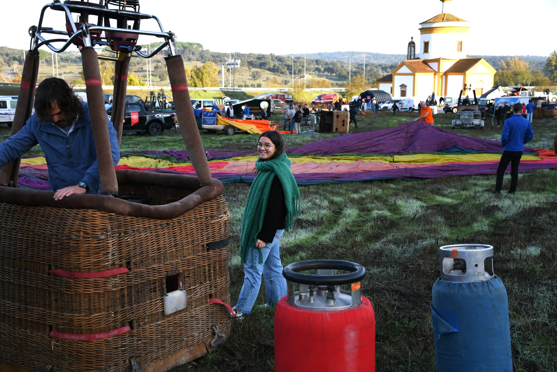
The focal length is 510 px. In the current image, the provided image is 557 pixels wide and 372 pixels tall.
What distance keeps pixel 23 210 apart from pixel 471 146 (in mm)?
11497

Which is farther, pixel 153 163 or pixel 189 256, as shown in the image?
pixel 153 163

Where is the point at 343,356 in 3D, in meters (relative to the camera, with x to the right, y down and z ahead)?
(0.26, 0.68, 2.03)

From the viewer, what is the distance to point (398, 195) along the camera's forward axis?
7.92 meters

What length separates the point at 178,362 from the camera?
2.84 metres

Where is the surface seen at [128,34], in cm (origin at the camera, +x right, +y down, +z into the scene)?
(-84, -84, 283)

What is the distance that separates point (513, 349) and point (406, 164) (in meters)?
7.88

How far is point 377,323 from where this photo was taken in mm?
3510

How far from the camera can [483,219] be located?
6.36 meters

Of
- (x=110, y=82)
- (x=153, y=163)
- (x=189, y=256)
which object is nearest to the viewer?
(x=189, y=256)

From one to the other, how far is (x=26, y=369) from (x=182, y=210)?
1.13m

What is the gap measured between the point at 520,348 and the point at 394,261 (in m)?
1.85

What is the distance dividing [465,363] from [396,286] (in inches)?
68.3

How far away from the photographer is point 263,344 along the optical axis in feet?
10.4

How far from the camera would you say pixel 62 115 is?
2.71m

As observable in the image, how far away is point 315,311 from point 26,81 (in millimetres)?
2180

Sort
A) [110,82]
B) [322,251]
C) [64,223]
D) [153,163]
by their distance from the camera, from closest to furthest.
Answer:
[64,223] → [322,251] → [153,163] → [110,82]

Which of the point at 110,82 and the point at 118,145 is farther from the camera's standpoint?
the point at 110,82

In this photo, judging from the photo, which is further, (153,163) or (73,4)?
(153,163)

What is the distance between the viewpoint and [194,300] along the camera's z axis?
286cm

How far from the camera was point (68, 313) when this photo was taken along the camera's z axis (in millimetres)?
2385

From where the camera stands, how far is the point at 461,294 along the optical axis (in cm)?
237

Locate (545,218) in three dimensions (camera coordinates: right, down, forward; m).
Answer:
(3.26, 0.39, 6.20)
